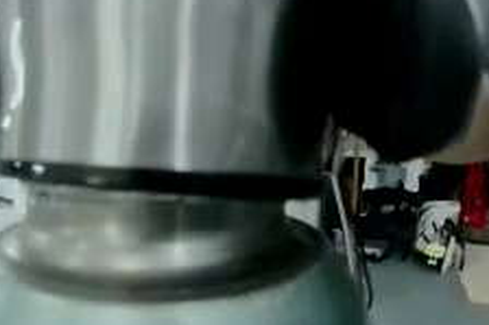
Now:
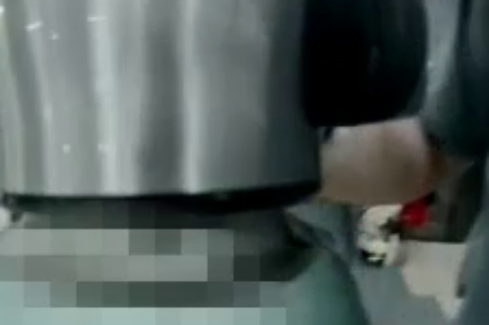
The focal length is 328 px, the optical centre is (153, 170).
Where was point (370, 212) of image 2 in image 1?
[429, 212]
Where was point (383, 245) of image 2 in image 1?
[440, 248]
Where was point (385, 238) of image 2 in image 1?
[443, 241]
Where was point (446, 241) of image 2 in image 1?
out of view
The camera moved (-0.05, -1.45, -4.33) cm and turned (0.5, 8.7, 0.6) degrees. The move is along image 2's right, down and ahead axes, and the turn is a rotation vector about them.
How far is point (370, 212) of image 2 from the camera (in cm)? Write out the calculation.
Match in image 1: (429, 212)
Lens distortion: too large to triangulate
Estimated depth ~ 227.9 cm
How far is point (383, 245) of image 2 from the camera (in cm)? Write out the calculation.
Match in image 1: (440, 248)
Lens distortion: too large to triangulate
Estimated depth ~ 217.5 cm
